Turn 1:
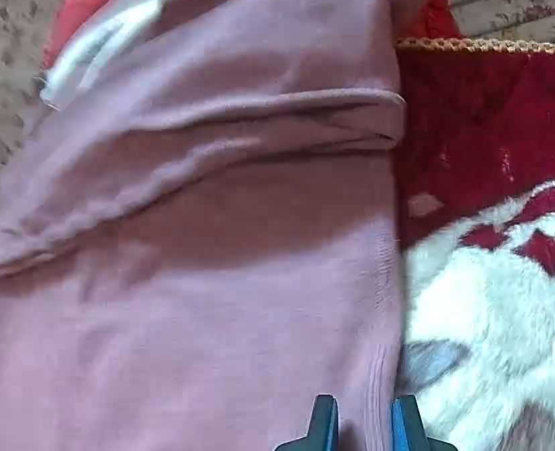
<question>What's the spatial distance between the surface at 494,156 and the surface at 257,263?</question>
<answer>0.125 m.</answer>
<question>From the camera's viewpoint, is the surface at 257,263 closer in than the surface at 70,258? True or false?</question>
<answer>True.</answer>
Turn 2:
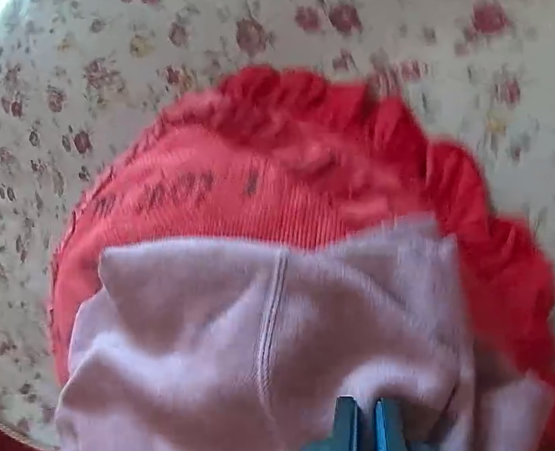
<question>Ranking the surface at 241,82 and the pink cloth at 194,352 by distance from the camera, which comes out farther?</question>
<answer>The surface at 241,82.</answer>
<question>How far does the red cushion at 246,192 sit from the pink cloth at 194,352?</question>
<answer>0.078 m.</answer>
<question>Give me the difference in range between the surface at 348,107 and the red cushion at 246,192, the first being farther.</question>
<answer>0.036 m.</answer>
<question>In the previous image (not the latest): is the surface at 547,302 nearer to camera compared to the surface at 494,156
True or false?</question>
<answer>True.</answer>
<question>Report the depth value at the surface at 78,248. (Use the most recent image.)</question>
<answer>0.260 m.</answer>
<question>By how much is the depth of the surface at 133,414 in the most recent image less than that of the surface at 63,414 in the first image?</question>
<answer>0.025 m.</answer>
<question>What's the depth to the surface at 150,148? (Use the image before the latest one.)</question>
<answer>0.218 m.</answer>
